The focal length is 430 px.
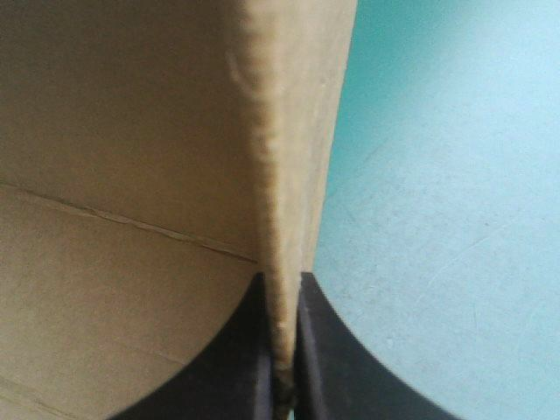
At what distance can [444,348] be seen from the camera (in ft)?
0.712

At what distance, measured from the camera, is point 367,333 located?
221mm

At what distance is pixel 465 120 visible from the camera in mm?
297

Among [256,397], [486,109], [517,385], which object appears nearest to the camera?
[256,397]

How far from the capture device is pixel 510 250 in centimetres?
24.5

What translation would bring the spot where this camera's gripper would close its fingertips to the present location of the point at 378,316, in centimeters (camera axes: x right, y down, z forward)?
(5.0, 3.4, 10.4)

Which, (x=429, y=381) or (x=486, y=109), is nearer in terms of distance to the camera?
(x=429, y=381)

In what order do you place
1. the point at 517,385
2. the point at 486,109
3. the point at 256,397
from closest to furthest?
the point at 256,397
the point at 517,385
the point at 486,109

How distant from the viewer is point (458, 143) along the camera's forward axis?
28.7 cm

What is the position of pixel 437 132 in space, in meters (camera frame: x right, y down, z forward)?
(0.107, -0.038, 0.292)

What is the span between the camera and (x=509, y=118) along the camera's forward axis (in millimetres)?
299

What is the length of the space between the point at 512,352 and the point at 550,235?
76 mm

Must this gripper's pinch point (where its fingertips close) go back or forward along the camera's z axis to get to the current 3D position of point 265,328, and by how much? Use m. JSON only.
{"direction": "back", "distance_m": 0.034}

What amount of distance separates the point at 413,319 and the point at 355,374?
0.166 metres

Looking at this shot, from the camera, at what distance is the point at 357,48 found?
33.8cm

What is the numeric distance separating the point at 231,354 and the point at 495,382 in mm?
182

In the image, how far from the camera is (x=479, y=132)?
29.2cm

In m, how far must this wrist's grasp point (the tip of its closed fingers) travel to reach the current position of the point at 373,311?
0.120

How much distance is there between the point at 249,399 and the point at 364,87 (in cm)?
27.9

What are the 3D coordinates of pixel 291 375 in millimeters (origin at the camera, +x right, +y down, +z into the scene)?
(3, 39, 92)

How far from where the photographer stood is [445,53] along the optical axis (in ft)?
1.099

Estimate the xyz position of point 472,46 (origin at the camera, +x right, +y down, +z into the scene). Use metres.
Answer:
(0.150, -0.111, 0.339)

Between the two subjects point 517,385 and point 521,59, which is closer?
point 517,385

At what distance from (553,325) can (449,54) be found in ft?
0.676

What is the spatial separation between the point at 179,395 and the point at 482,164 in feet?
0.858

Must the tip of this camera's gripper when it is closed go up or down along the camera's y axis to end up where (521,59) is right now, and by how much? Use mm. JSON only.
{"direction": "up", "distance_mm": 131}
